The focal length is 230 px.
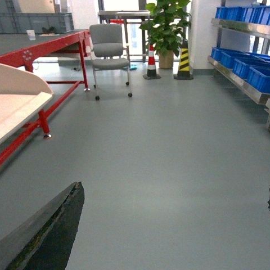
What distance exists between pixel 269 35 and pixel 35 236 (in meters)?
2.34

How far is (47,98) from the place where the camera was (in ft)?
1.22

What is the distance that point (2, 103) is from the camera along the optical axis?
35.5cm

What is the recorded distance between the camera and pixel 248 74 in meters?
2.35

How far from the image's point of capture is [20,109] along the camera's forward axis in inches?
13.02

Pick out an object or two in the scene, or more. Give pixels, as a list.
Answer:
- grey chair [109,53]
- potted plant [165,29]

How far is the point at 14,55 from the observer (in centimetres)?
169.7

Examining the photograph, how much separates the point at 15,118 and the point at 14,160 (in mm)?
1827

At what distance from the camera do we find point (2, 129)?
0.30m

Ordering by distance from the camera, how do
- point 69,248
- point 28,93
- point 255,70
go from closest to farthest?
point 69,248, point 28,93, point 255,70

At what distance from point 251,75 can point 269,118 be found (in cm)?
50.0

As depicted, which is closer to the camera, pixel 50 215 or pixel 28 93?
pixel 50 215

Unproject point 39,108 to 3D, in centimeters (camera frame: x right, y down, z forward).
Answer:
(-14.4, -4.0, 35.4)

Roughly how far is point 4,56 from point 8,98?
146.9cm

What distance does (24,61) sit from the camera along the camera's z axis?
1.82 m

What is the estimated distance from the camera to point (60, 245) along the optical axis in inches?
3.21

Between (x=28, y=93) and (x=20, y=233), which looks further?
(x=28, y=93)

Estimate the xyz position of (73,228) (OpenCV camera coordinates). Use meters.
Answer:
(-0.024, 0.037, 0.091)
